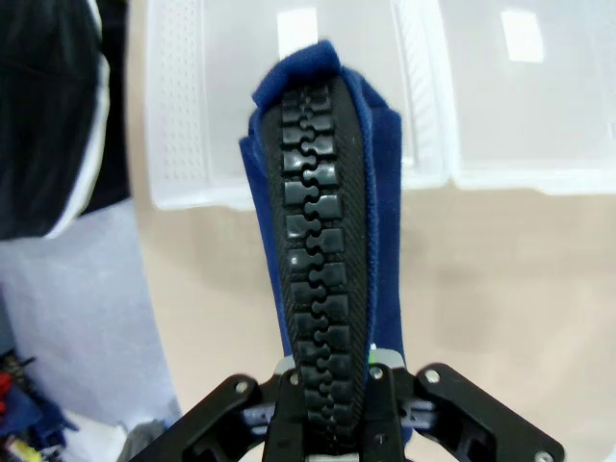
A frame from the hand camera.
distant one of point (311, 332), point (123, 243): point (123, 243)
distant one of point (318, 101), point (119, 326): point (119, 326)
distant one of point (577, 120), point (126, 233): point (126, 233)
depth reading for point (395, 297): 157 mm
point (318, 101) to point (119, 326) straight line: 1772 mm
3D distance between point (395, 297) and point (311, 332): 89 mm
